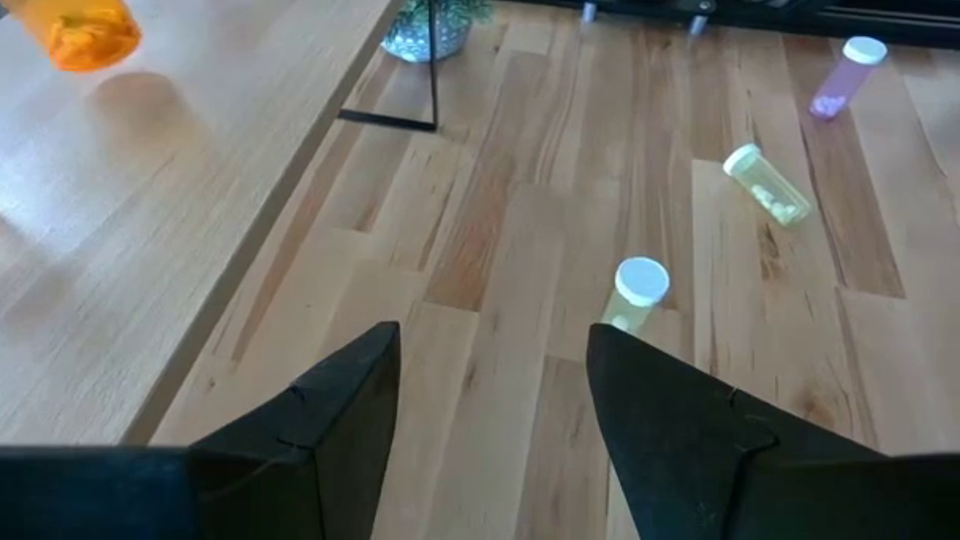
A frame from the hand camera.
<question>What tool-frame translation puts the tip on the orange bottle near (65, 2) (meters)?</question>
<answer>0.173 to the left, 0.084 up and 0.136 forward</answer>
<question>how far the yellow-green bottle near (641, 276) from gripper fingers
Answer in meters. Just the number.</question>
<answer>0.181</answer>
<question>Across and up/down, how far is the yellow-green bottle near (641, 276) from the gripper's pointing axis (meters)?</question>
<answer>0.086 to the right and 0.044 down</answer>
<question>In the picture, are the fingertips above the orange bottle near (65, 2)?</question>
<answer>no</answer>
